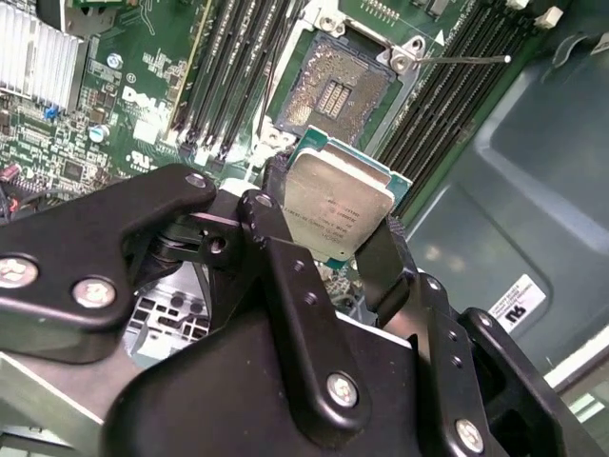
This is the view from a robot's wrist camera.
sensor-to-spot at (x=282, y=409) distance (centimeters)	6.3
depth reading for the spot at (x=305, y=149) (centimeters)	14.2
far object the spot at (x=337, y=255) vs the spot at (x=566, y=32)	spot at (x=566, y=32)
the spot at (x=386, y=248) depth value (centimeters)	14.5
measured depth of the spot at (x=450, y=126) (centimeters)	23.3
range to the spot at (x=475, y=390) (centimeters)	8.1
